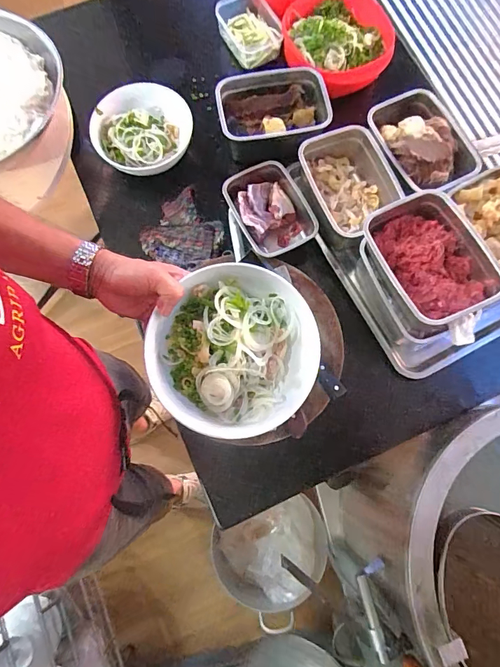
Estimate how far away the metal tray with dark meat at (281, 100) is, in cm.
80.1
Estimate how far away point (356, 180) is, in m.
0.73
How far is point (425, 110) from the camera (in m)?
0.74
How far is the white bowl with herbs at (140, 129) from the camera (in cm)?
79.3
